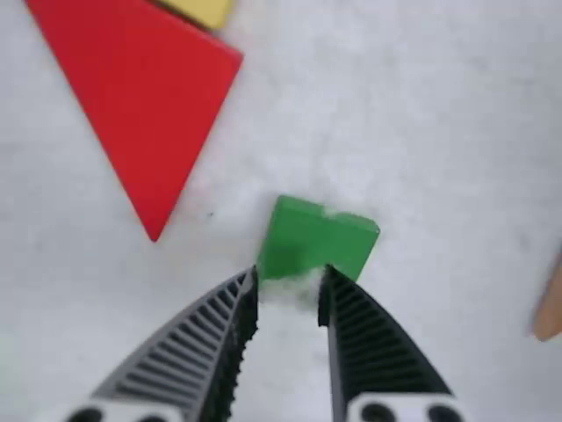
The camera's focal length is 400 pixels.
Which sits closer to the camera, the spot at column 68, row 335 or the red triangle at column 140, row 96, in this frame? red triangle at column 140, row 96
